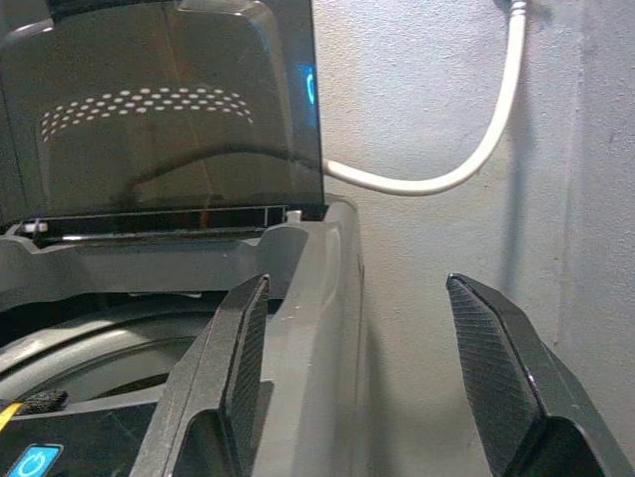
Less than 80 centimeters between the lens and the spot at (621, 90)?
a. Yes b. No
a
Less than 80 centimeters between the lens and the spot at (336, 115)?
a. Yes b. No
a
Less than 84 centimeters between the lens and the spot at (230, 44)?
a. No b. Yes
b
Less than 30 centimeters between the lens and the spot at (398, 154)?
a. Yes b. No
b
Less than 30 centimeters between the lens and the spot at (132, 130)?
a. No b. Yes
a
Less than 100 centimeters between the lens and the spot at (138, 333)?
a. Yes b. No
a
